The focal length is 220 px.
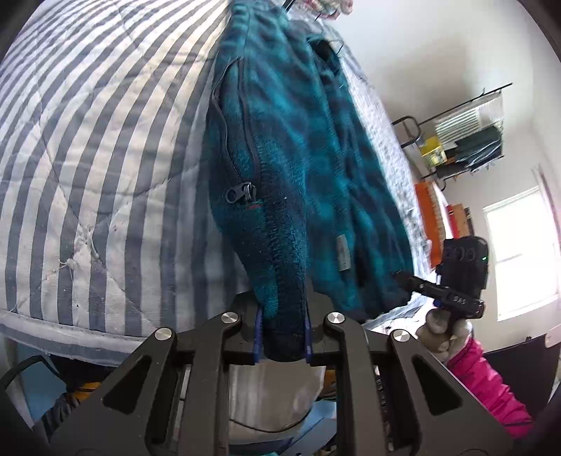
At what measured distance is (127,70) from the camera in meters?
0.109

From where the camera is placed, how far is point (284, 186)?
10.9 centimetres

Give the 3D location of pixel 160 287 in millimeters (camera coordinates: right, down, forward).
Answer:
(-72, 39, 112)

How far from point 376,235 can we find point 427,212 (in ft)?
6.673

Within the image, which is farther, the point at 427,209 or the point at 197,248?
the point at 427,209

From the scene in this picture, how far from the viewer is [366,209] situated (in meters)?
0.241

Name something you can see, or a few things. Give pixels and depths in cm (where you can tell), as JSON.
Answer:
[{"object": "teal plaid fleece jacket", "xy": [297, 158]}, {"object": "bright window", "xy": [518, 253]}, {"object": "blue-and-white striped quilt", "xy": [105, 140], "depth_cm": 10.0}, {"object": "metal rack", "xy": [467, 107]}, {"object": "pink sleeve", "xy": [487, 382]}]

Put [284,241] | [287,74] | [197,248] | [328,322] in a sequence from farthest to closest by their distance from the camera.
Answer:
1. [287,74]
2. [197,248]
3. [284,241]
4. [328,322]

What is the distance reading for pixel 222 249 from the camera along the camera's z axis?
0.145 m

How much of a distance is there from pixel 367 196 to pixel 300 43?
25.1cm

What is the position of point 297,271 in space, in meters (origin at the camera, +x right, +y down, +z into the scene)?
(0.008, 0.022, 0.096)

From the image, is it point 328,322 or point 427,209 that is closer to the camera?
point 328,322

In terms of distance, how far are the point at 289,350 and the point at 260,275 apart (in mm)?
40

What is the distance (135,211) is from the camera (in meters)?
0.110

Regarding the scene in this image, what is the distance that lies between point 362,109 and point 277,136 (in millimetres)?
484

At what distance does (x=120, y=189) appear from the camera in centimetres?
10.5

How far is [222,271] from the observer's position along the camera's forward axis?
142 millimetres

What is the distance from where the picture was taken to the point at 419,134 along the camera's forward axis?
1.813m
